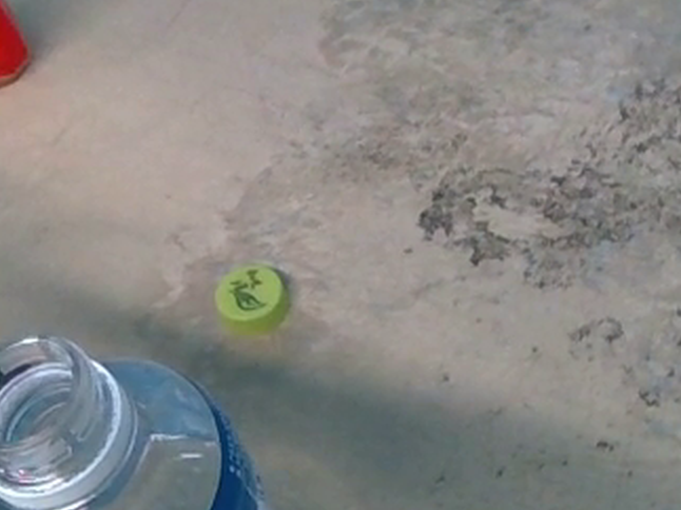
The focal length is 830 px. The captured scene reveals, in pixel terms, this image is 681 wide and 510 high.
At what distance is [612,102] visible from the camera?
40.8 centimetres

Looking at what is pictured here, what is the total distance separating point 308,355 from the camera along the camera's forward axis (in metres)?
0.34

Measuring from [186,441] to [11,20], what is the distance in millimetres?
376

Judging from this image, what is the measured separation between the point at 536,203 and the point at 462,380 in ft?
0.32

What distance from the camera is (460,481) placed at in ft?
0.98

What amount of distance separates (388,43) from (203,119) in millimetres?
112

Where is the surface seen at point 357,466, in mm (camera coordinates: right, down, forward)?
(6, 77, 306)

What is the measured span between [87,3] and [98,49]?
5.8 centimetres

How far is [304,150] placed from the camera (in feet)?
1.36

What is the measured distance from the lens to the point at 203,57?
18.66 inches

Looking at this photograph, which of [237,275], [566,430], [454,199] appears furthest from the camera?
[454,199]

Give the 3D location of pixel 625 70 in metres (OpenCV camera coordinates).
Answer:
(0.144, -0.094, 0.421)

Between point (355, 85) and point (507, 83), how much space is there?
0.260 ft

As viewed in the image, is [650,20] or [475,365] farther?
[650,20]

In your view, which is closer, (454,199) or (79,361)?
(79,361)

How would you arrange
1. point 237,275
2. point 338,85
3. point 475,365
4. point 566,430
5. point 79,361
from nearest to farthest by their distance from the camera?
point 79,361
point 566,430
point 475,365
point 237,275
point 338,85

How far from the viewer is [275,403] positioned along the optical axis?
12.83 inches

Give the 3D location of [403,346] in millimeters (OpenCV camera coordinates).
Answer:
(25, 36, 335)

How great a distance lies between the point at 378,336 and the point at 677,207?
0.14 m

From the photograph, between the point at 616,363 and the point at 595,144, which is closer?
the point at 616,363

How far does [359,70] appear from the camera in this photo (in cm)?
44.8

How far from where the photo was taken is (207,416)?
0.19 meters

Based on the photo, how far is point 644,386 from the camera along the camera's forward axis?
1.023 feet
